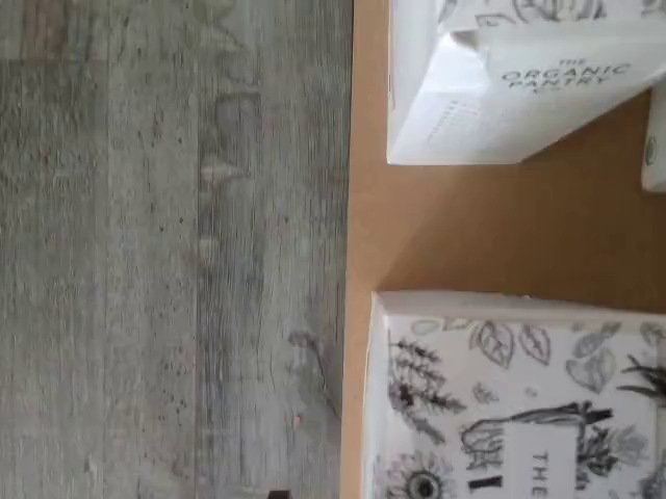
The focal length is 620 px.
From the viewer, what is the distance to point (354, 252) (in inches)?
12.57

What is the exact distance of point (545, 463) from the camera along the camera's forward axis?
12.9 cm

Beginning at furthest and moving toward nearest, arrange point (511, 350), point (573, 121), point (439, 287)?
point (439, 287), point (573, 121), point (511, 350)

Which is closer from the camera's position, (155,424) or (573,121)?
(573,121)

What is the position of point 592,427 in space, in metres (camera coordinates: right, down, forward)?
(0.051, 0.034, 0.129)

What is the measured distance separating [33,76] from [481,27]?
0.340 m

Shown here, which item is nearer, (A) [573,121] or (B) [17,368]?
(A) [573,121]

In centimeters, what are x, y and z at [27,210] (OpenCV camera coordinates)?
(-19.3, -3.1, 38.8)

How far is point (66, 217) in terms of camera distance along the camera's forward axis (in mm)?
387

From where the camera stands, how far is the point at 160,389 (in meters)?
0.388

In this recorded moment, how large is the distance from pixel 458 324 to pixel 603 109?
0.340 feet

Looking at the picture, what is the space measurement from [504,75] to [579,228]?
0.600ft

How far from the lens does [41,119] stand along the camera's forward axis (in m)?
0.388

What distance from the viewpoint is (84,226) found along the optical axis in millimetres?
387

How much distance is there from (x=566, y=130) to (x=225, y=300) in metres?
0.234

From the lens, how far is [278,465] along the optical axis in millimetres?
390

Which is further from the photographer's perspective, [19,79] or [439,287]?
[19,79]

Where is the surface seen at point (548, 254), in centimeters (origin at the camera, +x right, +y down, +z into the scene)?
(10.3, -0.3, 31.5)

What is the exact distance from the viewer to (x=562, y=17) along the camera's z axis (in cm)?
13.2

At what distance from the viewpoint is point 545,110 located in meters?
0.188

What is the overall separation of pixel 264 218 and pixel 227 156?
0.045 m

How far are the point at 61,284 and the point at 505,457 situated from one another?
13.01 inches

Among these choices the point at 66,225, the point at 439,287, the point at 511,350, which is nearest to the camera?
the point at 511,350
